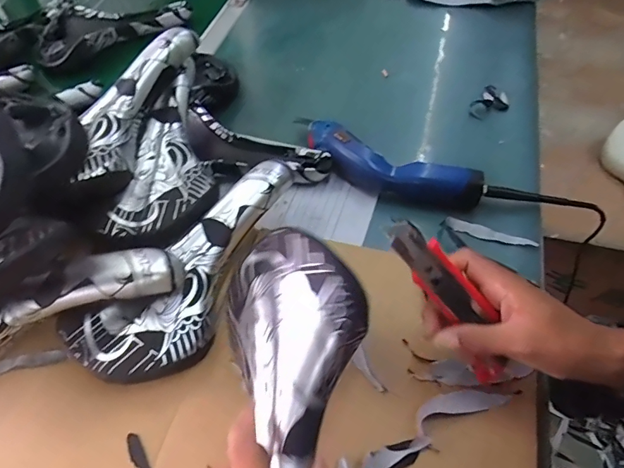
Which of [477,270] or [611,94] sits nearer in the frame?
[477,270]

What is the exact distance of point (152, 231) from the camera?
1.342ft

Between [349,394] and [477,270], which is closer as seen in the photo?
[477,270]

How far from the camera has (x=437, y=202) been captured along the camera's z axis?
1.617ft

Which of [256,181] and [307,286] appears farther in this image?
[256,181]

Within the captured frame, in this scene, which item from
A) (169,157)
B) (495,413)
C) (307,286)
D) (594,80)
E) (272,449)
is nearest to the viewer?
(272,449)

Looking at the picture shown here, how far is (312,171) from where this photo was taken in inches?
20.00

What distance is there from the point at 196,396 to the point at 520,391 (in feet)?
0.920

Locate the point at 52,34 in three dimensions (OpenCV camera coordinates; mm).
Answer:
(-443, -340, 741)

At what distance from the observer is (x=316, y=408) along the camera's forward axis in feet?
0.920

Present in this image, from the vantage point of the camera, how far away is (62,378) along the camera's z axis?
390mm

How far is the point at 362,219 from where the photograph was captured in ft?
1.621

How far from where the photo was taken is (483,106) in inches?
23.59

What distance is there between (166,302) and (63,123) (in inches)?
8.21

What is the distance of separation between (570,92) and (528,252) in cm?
68.5

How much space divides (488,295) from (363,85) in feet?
2.172

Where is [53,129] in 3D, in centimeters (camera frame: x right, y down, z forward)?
(-25.2, -10.1, 42.4)

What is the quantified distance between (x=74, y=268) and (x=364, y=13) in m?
0.710

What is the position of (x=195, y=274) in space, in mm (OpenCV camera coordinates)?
(-108, 37, 402)

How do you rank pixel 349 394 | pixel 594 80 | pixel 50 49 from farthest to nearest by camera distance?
pixel 594 80 → pixel 50 49 → pixel 349 394

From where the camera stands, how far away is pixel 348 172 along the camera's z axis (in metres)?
0.520

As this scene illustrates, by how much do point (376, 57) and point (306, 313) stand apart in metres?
0.674

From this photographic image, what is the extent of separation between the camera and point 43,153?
40.1 centimetres
